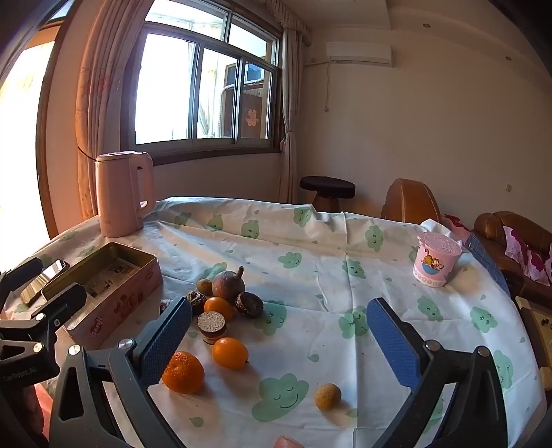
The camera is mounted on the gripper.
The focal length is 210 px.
Depth check: which is nearer the camera, pixel 255,96 or pixel 339,170? Answer: Pixel 255,96.
Depth to pixel 304,138, please. Answer: 2.43 metres.
How much distance lies between pixel 411,304 and pixel 304,138, point to point? Answer: 2.54 metres.
In this image, which is closer: pixel 320,162 or pixel 411,304? Answer: Pixel 411,304.
please estimate depth for pixel 270,318 Answer: 0.27 metres.
